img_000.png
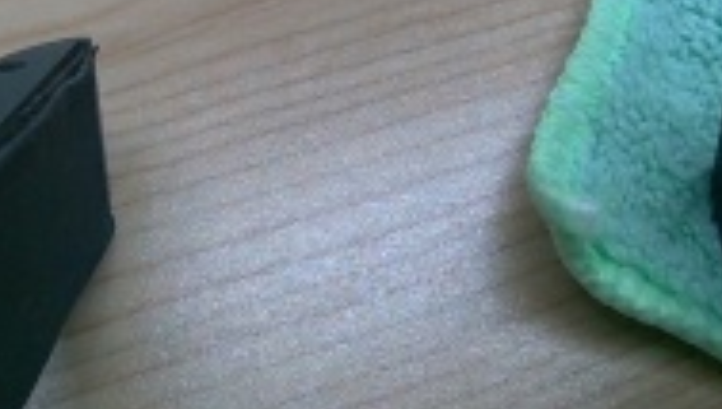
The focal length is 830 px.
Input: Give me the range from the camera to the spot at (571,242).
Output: 102 millimetres
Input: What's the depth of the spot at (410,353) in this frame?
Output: 101 millimetres
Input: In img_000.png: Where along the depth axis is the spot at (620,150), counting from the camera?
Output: 103 millimetres
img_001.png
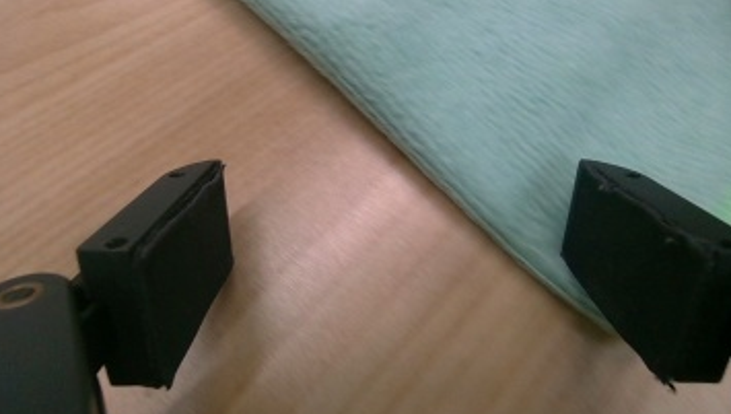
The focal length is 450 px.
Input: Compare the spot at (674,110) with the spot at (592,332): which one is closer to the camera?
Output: The spot at (592,332)
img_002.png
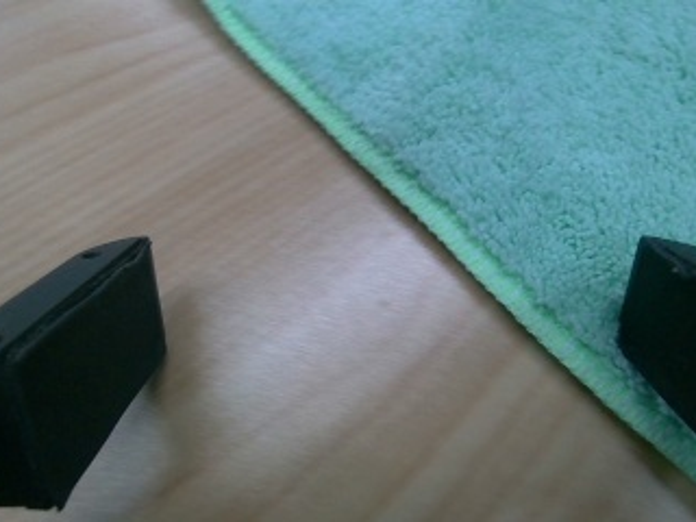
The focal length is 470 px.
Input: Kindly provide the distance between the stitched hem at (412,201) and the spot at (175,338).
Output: 60 millimetres
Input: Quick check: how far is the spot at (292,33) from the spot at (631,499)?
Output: 133 millimetres
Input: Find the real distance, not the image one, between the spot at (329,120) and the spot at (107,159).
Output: 54 millimetres
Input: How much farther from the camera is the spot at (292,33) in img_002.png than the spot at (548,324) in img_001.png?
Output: 28 millimetres
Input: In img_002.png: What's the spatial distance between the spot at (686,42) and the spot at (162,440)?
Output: 162 millimetres
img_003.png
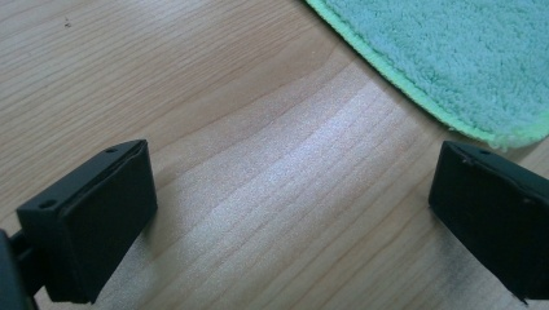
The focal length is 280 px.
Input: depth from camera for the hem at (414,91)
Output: 115 millimetres
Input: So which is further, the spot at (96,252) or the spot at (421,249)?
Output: The spot at (421,249)
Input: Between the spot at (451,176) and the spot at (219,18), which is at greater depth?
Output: The spot at (219,18)
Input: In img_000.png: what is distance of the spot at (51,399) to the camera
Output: 99 millimetres
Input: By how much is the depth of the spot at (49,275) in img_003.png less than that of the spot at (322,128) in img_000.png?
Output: 54 millimetres
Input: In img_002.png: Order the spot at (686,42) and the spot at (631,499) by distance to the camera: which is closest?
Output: The spot at (631,499)
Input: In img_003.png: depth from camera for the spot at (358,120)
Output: 109 millimetres
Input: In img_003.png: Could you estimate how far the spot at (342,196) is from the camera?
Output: 98 millimetres
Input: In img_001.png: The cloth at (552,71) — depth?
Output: 122 millimetres
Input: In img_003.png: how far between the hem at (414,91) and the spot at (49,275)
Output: 129 millimetres
